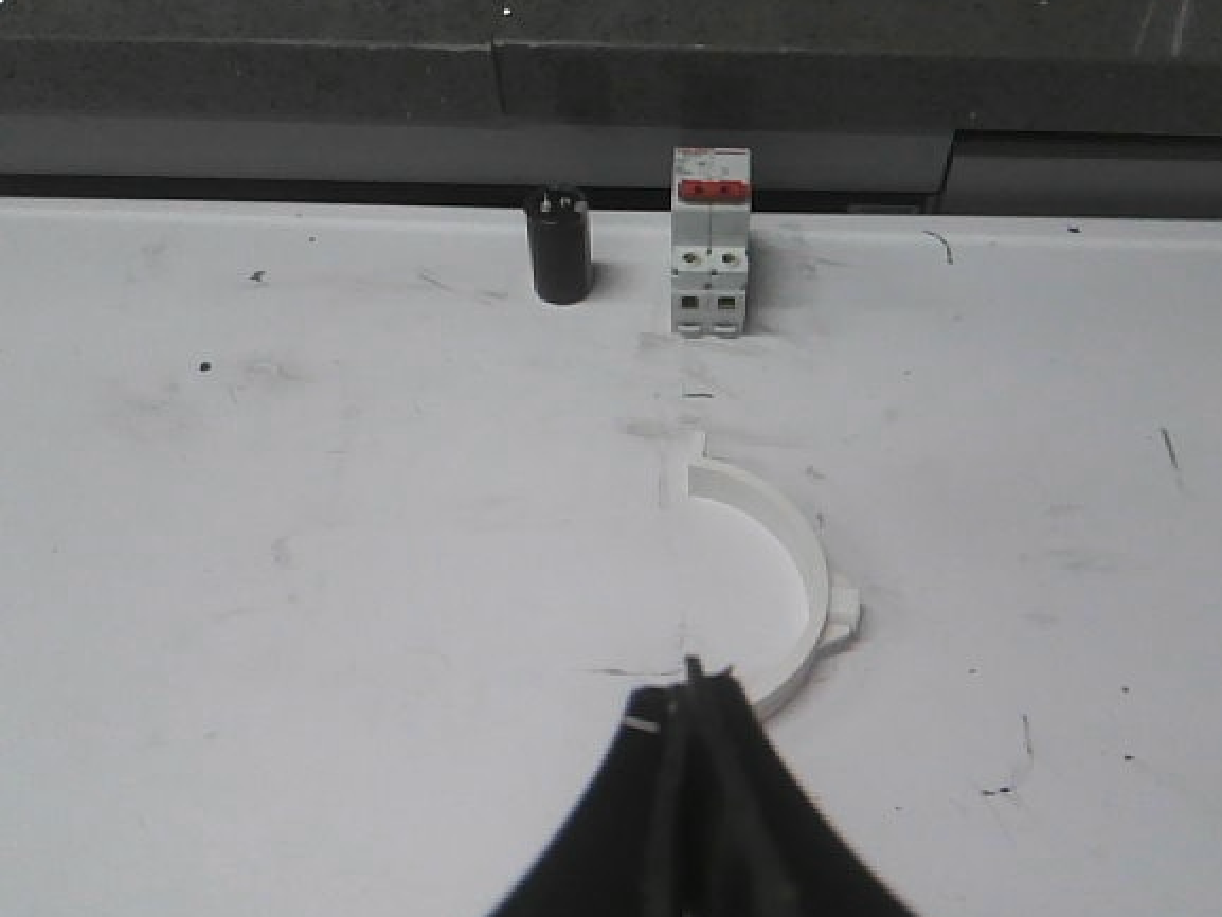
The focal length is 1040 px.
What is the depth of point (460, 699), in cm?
38.9
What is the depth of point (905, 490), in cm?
44.8
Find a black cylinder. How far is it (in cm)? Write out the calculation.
Pixel: (558, 210)
Edge pixels: (554, 187), (561, 303)
Size in the image = sqrt((561 - 554)^2 + (303 - 187)^2) = 116 px
Actual size: about 5.6 cm
Distance = focal length * actual size / size in the image = 1040 * 5.6 / 116 = 50.2 cm
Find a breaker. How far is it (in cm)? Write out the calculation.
Pixel: (712, 178)
Edge pixels: (711, 149), (711, 333)
Size in the image = 333 - 149 = 184 px
Actual size: about 8.4 cm
Distance = focal length * actual size / size in the image = 1040 * 8.4 / 184 = 47.5 cm
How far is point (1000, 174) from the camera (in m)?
0.546
